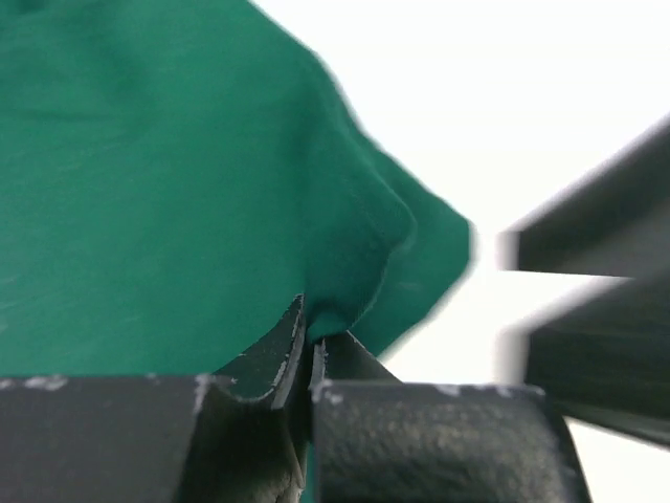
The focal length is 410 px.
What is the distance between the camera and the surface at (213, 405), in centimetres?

approx. 3.6 centimetres

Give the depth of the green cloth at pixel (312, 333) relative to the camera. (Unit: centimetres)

approx. 10.4 centimetres

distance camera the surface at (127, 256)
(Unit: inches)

approx. 9.6 inches

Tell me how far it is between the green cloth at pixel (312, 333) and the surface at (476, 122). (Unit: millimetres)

approx. 285 millimetres

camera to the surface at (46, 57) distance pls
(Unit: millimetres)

approx. 253 millimetres

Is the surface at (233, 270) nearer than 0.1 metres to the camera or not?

no

